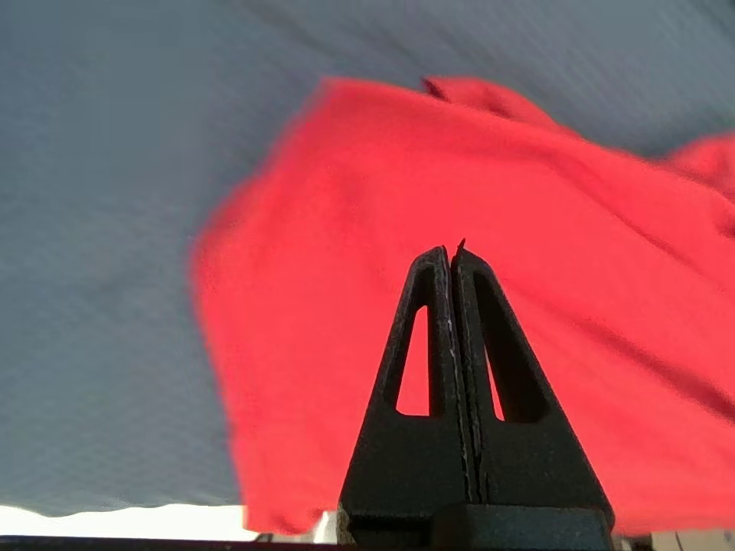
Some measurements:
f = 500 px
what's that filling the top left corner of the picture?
it's a dark blue-grey sheet of fabric.
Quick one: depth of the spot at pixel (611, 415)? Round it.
about 0.25 m
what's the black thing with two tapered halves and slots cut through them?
it's the gripper, with its two fingers closed together.
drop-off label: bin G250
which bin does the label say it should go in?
the label says it should go in bin G250.
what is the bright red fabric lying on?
on the blue-grey fabric
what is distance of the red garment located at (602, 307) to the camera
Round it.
about 0.25 m
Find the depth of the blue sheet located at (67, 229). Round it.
about 0.23 m
